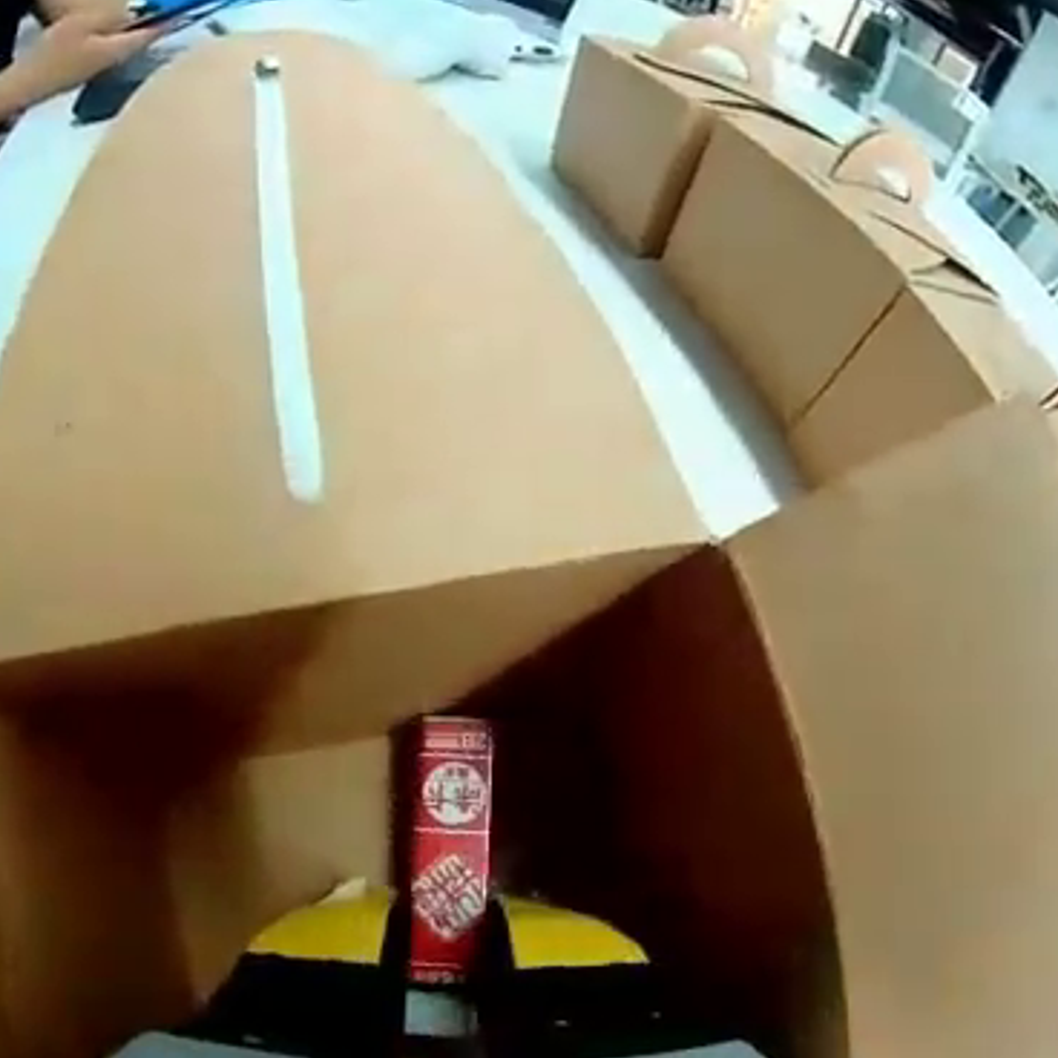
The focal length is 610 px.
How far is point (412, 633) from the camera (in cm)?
7.6
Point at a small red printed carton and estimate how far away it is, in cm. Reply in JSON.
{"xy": [449, 803], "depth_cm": 11.6}
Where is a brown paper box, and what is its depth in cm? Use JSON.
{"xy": [820, 760], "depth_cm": 5.6}
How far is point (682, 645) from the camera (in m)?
0.08
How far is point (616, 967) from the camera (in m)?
0.08
